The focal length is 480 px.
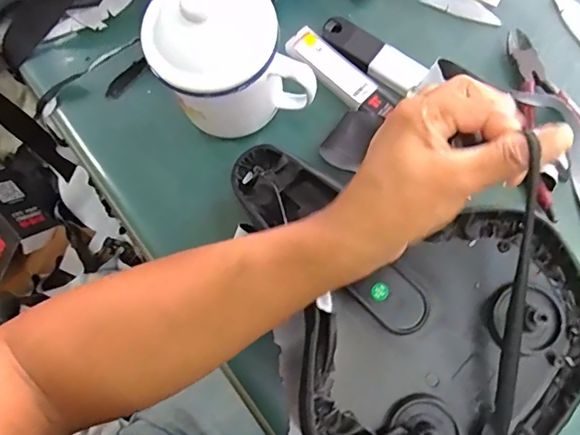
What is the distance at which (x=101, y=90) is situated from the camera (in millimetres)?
395

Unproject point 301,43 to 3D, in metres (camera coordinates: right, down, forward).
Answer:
(0.009, -0.138, 0.382)

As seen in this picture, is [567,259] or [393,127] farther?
[567,259]

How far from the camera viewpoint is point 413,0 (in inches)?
15.62

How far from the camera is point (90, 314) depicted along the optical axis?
25.4cm

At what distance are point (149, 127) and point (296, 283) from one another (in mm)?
213

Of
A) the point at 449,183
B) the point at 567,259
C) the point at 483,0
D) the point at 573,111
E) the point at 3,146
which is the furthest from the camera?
the point at 3,146

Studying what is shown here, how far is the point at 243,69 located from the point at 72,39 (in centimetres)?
21.3

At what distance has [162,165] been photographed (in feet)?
1.294

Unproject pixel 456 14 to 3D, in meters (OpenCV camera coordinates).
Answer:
(0.140, -0.170, 0.393)

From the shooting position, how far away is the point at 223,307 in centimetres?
24.8

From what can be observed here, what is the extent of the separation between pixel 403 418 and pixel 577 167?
0.723 ft

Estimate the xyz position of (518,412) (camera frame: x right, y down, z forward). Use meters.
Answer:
(0.135, 0.115, 0.283)

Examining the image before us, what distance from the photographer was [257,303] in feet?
0.819

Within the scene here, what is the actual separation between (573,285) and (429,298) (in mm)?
83

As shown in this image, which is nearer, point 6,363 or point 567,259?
point 6,363

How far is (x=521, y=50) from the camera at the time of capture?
0.369 metres

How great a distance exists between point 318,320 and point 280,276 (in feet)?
0.169

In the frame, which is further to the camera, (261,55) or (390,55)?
(390,55)

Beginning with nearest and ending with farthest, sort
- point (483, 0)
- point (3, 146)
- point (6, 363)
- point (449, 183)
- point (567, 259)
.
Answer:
point (449, 183), point (6, 363), point (567, 259), point (483, 0), point (3, 146)

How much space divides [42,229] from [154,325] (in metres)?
0.507

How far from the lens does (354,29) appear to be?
0.383 metres

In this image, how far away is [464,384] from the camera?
28.5 centimetres
